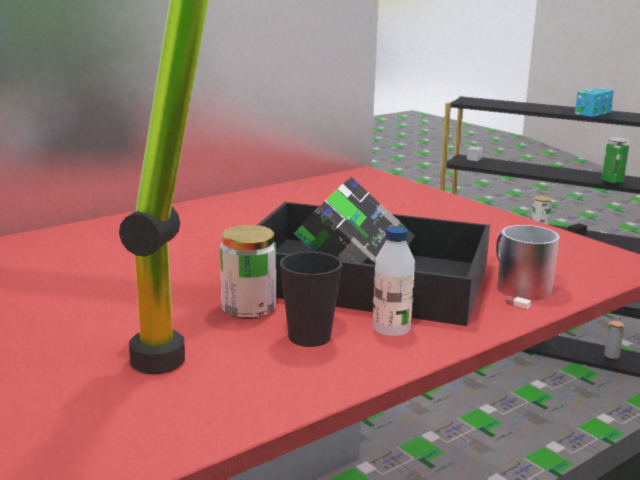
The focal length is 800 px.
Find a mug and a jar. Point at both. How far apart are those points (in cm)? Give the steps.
Mug: at (526, 261), depth: about 125.1 cm
Jar: at (248, 271), depth: about 115.7 cm
Offset across the image: about 42.8 cm
Depth offset = 125.1 - 115.7 = 9.4 cm
Distance = sqrt(offset across the image^2 + depth offset^2) = sqrt(42.8^2 + 9.4^2) = 43.8 cm
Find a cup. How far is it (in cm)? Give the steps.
Position in the image: (310, 296)
Opposite edges: (311, 252), (311, 346)
Size in pixels = 346 - 252 = 94 px
Real size: about 13.3 cm
Depth = focal length * real size / size in pixels = 800 * 13.3 / 94 = 113.2 cm
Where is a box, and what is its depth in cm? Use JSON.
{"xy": [349, 225], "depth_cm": 126.0}
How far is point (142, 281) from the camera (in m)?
1.001
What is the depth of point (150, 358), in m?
1.019
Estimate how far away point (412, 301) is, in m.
1.194
